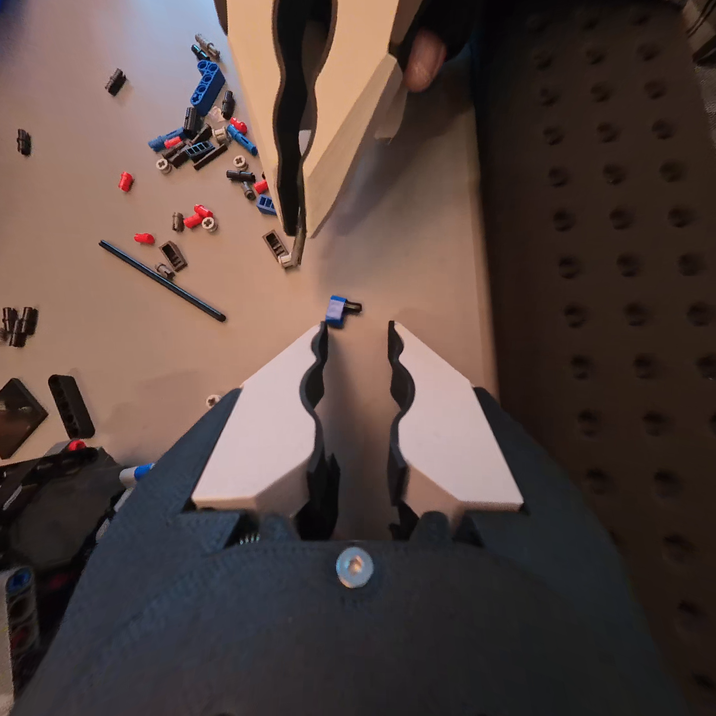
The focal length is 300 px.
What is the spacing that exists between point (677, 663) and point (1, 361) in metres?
0.35

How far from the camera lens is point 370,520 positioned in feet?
0.46

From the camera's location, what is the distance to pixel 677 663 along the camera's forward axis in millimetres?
103

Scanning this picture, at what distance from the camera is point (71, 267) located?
0.604ft

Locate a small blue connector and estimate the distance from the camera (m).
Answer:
(335, 311), 0.153 m

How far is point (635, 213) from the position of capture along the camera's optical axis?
0.13 meters

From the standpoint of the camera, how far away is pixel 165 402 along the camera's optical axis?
0.16 metres

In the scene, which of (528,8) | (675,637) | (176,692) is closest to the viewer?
(176,692)

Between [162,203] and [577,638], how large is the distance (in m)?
0.25

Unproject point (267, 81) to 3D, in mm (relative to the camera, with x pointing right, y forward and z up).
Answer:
(-31, 104, 96)

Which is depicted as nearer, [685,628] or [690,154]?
[685,628]

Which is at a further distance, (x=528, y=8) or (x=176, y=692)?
(x=528, y=8)

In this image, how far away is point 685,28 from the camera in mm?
144

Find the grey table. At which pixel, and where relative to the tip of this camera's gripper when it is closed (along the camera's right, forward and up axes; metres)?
[116, 348], offset (-0.138, 0.020, -0.010)

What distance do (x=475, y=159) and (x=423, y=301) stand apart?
86 millimetres

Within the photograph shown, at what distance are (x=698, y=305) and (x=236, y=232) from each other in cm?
22.2

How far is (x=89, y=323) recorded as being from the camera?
0.18 meters

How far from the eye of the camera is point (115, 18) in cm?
21.5

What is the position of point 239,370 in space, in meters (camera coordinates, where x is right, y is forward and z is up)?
(-0.064, 0.161, -0.007)
